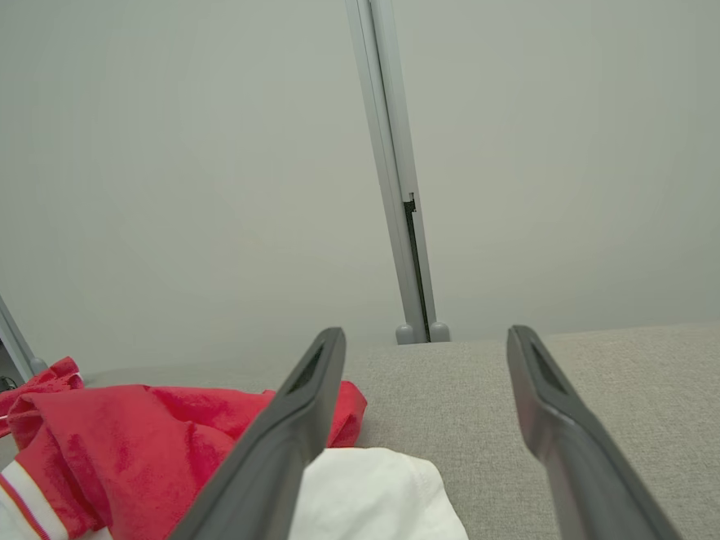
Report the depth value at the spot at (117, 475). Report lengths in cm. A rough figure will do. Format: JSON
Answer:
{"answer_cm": 23}
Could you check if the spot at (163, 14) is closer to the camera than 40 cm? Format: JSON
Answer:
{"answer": false}
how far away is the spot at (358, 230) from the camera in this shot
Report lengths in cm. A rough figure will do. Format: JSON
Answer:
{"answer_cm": 76}
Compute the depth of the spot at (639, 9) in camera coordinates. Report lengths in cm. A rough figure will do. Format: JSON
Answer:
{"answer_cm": 54}
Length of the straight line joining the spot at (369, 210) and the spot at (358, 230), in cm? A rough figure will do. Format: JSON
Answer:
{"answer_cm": 4}
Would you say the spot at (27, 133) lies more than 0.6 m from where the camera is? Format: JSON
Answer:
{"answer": true}
